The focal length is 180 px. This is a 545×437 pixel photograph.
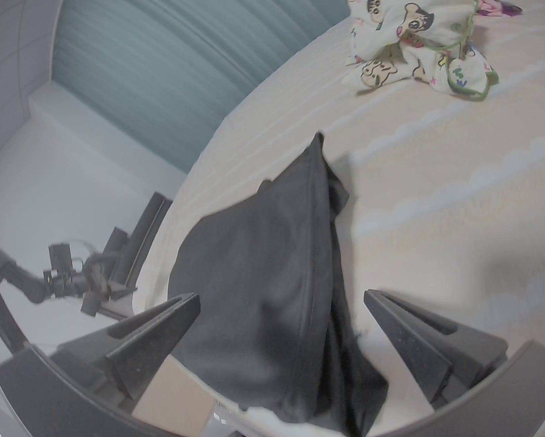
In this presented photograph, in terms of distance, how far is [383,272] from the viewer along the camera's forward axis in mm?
96

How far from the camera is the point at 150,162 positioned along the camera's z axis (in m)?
2.045

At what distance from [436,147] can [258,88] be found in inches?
46.24

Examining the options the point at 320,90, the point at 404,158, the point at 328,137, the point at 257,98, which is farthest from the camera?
the point at 257,98

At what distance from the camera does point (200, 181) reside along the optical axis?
0.620 meters

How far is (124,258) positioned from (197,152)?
4.855 feet

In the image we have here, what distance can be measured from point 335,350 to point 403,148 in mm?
153

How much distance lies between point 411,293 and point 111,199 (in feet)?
8.459

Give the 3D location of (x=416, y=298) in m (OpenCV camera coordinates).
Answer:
(0.076, 0.044, 0.075)

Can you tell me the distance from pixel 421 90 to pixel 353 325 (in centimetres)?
22.0

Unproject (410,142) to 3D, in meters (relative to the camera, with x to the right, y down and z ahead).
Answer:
(0.112, -0.060, 0.115)

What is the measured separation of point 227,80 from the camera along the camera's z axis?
1.279 m

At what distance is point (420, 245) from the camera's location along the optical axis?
8.5 centimetres

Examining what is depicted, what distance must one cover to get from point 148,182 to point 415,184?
8.494 ft

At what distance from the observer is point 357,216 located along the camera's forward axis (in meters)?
0.127

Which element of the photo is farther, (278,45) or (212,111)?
(212,111)

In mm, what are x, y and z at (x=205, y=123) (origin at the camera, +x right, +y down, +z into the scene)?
(-717, -984, 1684)

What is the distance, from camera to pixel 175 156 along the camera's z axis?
212.1 centimetres

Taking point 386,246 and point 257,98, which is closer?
point 386,246

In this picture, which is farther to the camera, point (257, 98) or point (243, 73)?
point (243, 73)

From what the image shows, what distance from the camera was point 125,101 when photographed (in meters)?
1.436

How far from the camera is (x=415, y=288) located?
0.078 m

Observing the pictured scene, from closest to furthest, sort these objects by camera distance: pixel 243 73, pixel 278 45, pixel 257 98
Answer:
pixel 257 98
pixel 278 45
pixel 243 73
